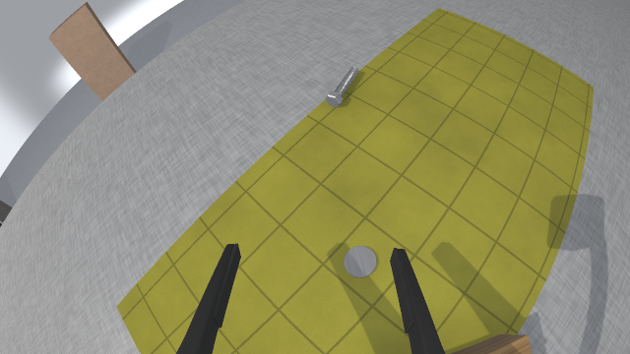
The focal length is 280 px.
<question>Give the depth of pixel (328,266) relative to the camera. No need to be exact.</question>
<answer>16 cm.</answer>
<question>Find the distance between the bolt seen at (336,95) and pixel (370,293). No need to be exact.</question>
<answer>15 cm.</answer>
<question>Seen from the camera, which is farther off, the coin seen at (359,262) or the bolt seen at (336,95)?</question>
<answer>The bolt.</answer>
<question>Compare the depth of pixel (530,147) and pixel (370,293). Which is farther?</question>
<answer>Pixel (530,147).</answer>
